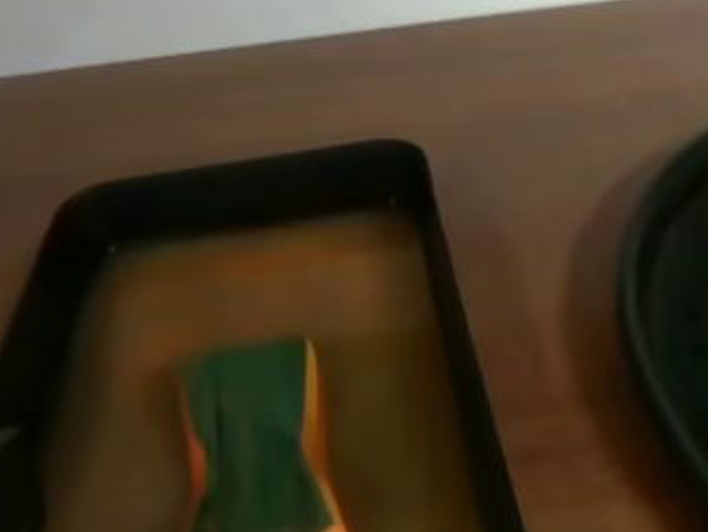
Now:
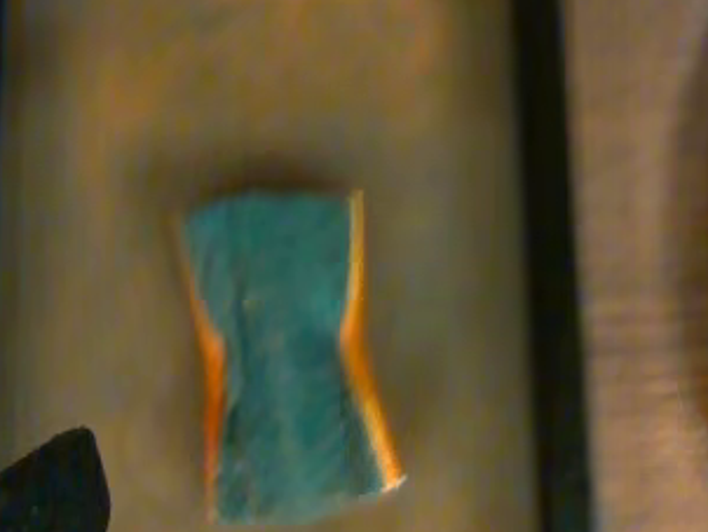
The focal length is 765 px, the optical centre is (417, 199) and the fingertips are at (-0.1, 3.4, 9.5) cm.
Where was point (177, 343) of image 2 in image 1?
[174, 486]
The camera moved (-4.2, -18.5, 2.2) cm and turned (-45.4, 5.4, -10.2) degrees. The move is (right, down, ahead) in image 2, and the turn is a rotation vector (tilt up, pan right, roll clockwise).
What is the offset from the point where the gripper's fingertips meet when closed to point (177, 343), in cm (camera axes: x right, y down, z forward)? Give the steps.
Match in image 1: (174, 486)
Lens distortion: small
Without the rotation = (174, 486) rotated by (45.4, -5.4, 10.2) degrees = (80, -216)
Shift in y = -216 - 343 = -559 px
Pixels from centre = -216 - 199 = -415 px
Depth = (focal length × move down - pixels from centre × move ahead) / shift = (765 × (-18.5) - (-415) × 2.2) / (-559) = (-14152.5 - (-913)) / (-559) = -13239.5 / (-559) = 23.7 cm
Right of the camera = (x - centre x) × depth / focal length = (177 - 417) × 23.7 / 765 = -7.4 cm
Down from the camera = (y - centre y) × depth / focal length = (343 - 199) × 23.7 / 765 = 4.5 cm
Offset = (right, down, depth) - fingertips = (-7.4, 4.5, 23.7) - (-0.1, 3.4, 9.5) = (-7.3, 1.1, 14.2) cm
Would the fingertips close on that exact spot? no
